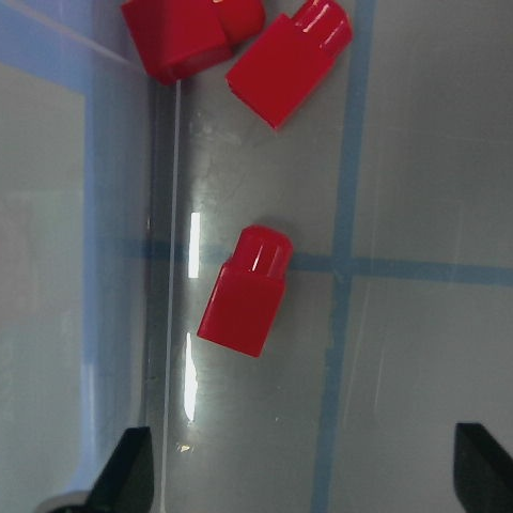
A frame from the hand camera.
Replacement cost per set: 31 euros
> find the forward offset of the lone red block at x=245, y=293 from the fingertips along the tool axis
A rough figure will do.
About 7 cm, forward only.
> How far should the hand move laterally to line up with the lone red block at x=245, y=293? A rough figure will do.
Maybe 2 cm left.
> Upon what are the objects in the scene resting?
The red blocks are resting on a grey surface with blue lines.
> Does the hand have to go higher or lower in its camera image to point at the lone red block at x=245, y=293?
Up, as the camera sees it.
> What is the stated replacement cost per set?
31 euros
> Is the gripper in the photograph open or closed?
It is open.
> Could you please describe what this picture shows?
The picture shows three red blocks with rounded ends on a grey surface marked with blue lines, beside a translucent wall and between two dark gripper fingers.
